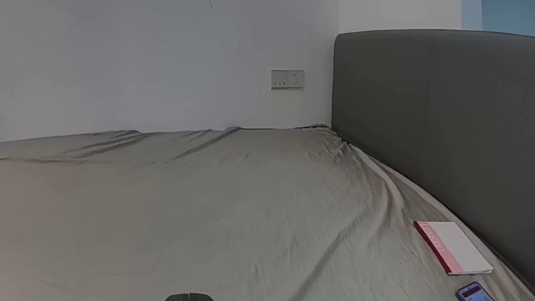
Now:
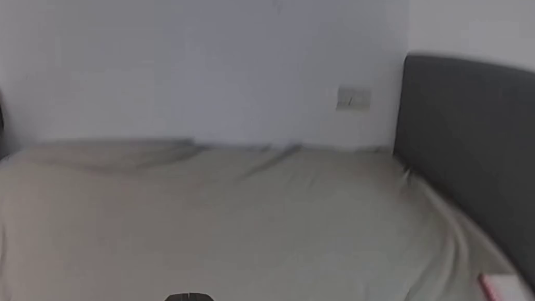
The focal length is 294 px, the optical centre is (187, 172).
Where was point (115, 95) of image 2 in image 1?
[61, 92]
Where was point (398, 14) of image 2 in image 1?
out of view
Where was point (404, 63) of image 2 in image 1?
[335, 43]
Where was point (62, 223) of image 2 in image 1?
[12, 207]
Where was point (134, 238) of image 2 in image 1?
[76, 212]
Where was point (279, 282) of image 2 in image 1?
[208, 237]
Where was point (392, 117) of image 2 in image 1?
[327, 95]
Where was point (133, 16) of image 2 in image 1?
[75, 17]
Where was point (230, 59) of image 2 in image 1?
[166, 51]
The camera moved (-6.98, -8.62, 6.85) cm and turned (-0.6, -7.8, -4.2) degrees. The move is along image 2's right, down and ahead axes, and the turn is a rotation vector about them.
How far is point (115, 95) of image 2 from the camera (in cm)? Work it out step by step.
Match in image 1: (61, 92)
Lens distortion: too large to triangulate
Estimated depth: about 144.7 cm
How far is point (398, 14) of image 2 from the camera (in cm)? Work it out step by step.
Match in image 1: out of view, so can't triangulate
Estimated depth: about 102.6 cm
